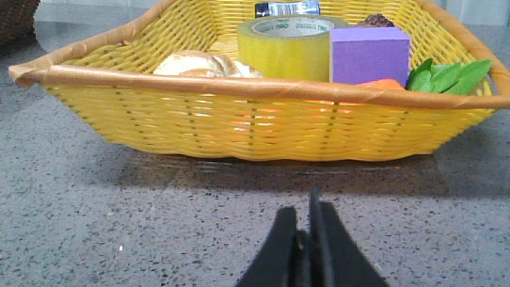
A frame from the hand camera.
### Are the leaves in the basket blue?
No, the leaves are green.

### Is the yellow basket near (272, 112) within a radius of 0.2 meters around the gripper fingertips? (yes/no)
Yes.

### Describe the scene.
A yellow woven basket with a brown rim sits on a speckled grey surface. It holds a yellowish roll that looks like tape, a purple block, some green leaves and a few other items. Dark gripper fingers show at the bottom of the view.

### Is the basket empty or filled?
Filled with several items

